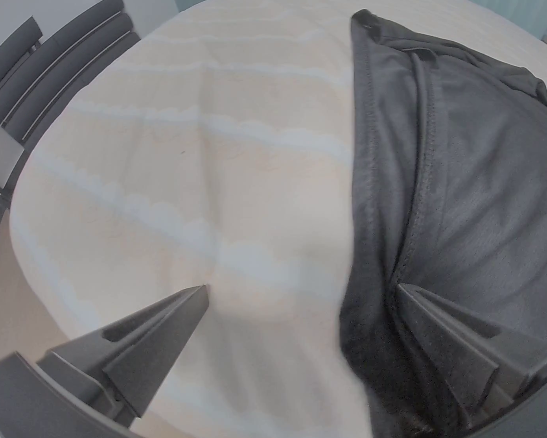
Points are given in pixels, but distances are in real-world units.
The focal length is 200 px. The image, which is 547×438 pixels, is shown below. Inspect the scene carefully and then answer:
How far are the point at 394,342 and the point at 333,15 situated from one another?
36.2 centimetres

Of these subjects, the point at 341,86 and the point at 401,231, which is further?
the point at 341,86

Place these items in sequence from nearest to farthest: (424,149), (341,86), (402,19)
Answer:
(424,149)
(341,86)
(402,19)

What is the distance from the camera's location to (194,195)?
0.11m

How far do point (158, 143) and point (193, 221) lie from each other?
2.97 inches

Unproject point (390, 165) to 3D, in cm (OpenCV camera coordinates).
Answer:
(6.5, -2.9, 10.0)

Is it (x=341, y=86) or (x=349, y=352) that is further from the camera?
(x=341, y=86)

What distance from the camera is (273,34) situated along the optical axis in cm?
18.2

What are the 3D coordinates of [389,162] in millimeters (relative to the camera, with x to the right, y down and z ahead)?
(65, -31, 100)

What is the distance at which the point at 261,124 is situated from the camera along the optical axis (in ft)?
0.41

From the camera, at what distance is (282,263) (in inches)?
3.78

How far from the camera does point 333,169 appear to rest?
0.11 m

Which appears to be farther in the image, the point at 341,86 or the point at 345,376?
the point at 341,86

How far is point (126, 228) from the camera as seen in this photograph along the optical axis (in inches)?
4.51

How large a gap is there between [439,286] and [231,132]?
0.15 metres

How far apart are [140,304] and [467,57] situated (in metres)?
0.37

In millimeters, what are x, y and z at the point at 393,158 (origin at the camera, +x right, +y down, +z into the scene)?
(69, -34, 101)

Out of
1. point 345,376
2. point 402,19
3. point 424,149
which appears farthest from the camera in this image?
point 402,19

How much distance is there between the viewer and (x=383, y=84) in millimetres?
120

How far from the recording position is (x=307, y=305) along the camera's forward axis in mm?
88

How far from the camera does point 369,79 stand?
123 mm

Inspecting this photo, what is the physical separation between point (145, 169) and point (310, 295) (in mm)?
131

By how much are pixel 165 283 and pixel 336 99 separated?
0.520 ft
